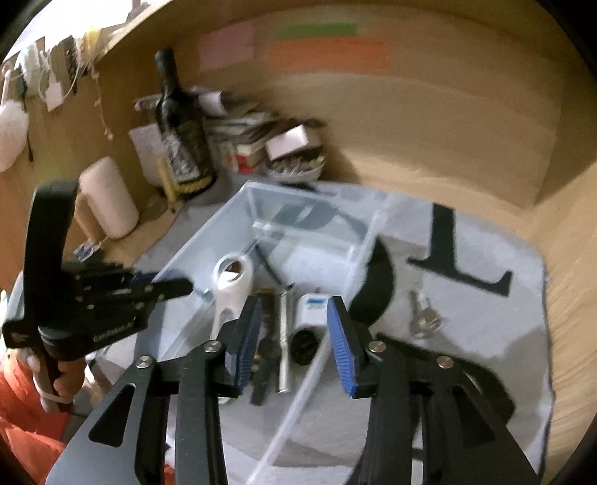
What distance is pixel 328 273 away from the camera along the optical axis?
26.0 cm

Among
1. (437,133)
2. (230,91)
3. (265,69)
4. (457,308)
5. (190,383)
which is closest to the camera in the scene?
(190,383)

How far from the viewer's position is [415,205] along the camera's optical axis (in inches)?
12.89

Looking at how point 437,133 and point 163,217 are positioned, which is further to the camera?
point 163,217

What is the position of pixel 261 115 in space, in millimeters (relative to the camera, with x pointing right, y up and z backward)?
(-54, 233, -354)

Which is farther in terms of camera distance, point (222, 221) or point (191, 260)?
point (222, 221)

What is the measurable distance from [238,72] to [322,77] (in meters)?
0.175

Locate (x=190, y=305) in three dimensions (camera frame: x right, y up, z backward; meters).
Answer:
(-0.117, -0.066, -0.242)

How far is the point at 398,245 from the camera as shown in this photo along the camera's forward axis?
0.280m

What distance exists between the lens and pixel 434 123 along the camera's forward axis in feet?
0.895

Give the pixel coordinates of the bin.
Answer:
(368, 243)

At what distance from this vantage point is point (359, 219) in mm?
234

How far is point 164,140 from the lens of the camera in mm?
285

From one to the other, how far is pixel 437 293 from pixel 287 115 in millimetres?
384

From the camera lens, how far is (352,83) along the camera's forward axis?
11.52 inches

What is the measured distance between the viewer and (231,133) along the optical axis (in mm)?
324

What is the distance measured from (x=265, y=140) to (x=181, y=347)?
33.8 centimetres

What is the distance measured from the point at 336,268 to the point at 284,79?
0.339 metres
